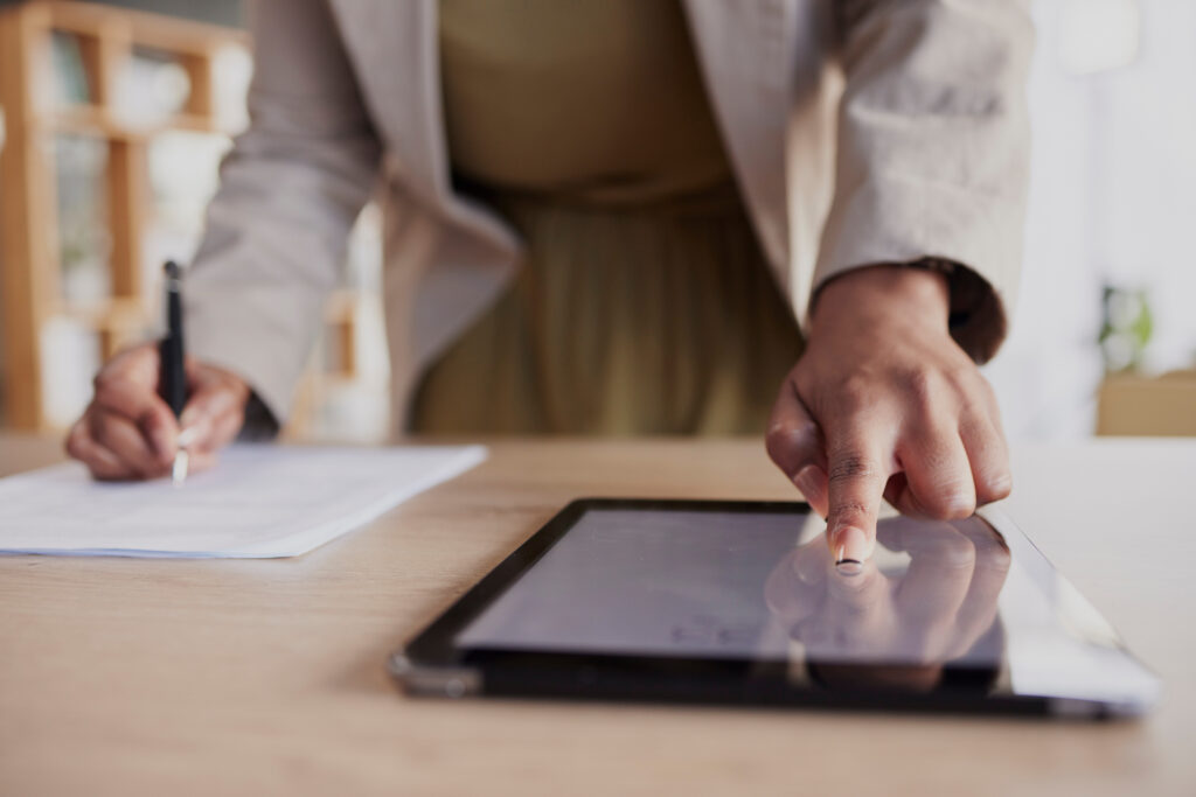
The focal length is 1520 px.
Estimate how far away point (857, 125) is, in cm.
79.3
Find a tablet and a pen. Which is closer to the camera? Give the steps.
Tablet: pixel (779, 617), depth ≈ 51.1 cm
Pen: pixel (175, 361), depth ≈ 86.4 cm
Depths: 51.1 < 86.4
Closer: tablet
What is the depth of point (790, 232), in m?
1.01
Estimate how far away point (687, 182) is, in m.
1.12
